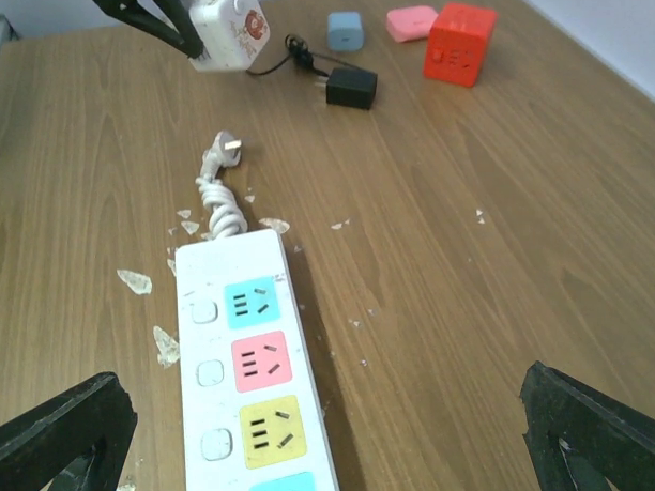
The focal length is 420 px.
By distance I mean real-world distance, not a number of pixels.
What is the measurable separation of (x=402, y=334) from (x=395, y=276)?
4.8 cm

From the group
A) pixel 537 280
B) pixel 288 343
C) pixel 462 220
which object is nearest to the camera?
pixel 288 343

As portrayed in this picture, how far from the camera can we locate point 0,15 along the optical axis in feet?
1.90

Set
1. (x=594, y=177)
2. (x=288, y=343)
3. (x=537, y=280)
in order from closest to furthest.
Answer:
(x=288, y=343) → (x=537, y=280) → (x=594, y=177)

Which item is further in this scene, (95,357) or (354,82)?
(354,82)

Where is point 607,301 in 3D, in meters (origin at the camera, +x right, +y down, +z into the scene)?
(0.209, 0.042, 0.311)

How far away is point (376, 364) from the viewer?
285 mm

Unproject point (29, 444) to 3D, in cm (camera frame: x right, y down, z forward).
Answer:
(-4.8, 3.2, 6.6)

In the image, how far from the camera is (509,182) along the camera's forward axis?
38.4 cm

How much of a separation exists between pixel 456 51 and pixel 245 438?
423 millimetres

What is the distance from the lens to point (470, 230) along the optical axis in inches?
13.85

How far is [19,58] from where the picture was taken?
52.0 cm

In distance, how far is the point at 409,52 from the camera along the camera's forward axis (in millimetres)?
516

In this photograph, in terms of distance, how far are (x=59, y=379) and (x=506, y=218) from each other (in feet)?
1.19

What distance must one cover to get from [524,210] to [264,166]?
0.783 feet

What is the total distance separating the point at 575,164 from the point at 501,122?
84mm

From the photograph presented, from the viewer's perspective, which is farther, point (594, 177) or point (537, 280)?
point (594, 177)

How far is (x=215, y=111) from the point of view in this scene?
1.478ft

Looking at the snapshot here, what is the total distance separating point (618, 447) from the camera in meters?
0.06

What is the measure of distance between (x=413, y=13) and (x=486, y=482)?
531mm

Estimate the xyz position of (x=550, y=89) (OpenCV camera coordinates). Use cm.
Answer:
(25.0, -17.5, 46.8)

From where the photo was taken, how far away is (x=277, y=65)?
0.50 m
